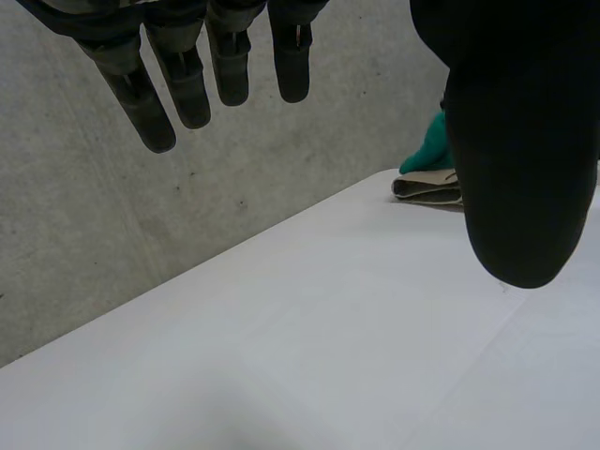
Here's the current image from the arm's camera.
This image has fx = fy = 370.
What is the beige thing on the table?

Folded cloth or a garment

For the log: distance between point [249, 346] and the beige garment located at [427, 186] in mm? Return JSON.

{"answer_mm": 417}

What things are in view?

Black robot fingers, a white table, folded beige fabric, a green item, a grey wall

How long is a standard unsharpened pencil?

About 19 cm

How far into the scene is point [249, 346], counting from the camera in mm? Return JSON.

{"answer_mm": 413}

Can you tell how far point [400, 271] is from the camera in mm? Return JSON.

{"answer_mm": 472}

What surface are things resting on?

A smooth white tabletop

i need the depth for the beige garment located at [427, 186]
Give it in mm. Return JSON.

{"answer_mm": 644}

